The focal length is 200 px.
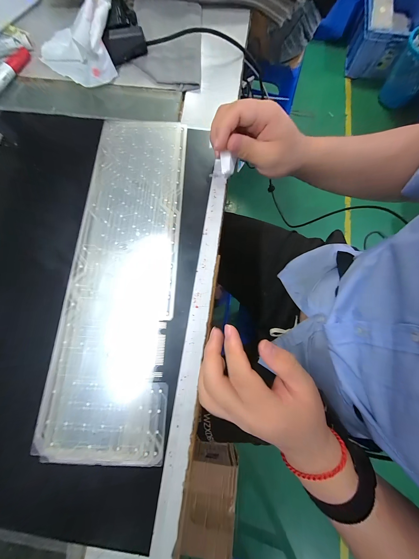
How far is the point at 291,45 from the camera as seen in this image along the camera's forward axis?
2.502ft

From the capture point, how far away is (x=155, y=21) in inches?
13.37

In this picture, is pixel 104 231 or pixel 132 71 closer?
pixel 104 231

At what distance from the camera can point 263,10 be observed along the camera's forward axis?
1.129 feet

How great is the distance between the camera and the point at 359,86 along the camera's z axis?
5.028ft

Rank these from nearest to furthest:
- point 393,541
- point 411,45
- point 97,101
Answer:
point 393,541
point 97,101
point 411,45

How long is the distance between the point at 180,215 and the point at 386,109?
2211 mm

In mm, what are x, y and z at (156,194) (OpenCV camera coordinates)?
(-70, -113, 260)

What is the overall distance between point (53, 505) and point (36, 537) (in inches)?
0.94

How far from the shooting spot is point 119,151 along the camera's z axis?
0.277 m

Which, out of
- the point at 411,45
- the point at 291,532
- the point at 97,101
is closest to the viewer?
the point at 97,101

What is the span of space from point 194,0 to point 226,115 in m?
0.338

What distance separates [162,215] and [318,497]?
34.0cm

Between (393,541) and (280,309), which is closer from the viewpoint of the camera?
(393,541)

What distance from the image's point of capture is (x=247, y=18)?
1.120 ft

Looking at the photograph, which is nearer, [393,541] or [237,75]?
[393,541]

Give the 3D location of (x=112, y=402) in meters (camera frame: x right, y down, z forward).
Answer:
(-0.101, 0.128, 0.205)

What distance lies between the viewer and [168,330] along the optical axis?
0.220 metres

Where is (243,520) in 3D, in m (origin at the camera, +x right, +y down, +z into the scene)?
(0.136, 0.974, 0.795)

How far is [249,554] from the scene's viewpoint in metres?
0.756

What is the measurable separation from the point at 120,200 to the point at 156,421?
0.865ft

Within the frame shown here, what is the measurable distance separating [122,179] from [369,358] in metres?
0.395

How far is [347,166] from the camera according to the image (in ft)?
0.878
